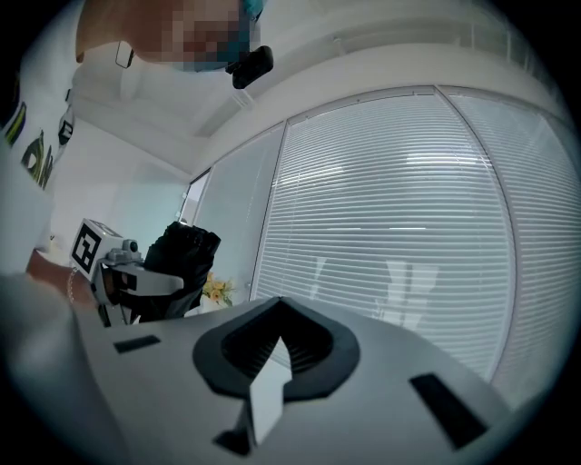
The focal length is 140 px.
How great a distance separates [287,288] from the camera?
56.5 centimetres

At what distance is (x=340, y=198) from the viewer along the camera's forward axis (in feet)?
1.79

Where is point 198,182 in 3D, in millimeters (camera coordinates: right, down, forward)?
(-1412, -732, 1794)

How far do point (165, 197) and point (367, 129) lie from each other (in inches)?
101.79

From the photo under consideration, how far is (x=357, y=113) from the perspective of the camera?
0.61m

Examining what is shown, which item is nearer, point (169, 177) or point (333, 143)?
point (333, 143)

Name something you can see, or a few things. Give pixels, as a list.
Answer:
- umbrella (186, 250)

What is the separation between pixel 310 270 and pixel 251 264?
332 millimetres

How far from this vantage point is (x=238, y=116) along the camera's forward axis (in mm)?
1602

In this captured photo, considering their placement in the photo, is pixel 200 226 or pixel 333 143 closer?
pixel 333 143

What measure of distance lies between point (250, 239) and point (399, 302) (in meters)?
0.74

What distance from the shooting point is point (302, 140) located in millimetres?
776

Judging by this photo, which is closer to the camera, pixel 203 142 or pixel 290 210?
pixel 290 210

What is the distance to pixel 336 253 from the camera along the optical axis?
497 mm

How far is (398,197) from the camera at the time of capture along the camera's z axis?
42.0cm

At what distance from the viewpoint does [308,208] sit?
0.62 m

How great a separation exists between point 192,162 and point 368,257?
2902mm

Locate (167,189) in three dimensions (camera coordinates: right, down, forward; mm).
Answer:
(-1948, -644, 1681)
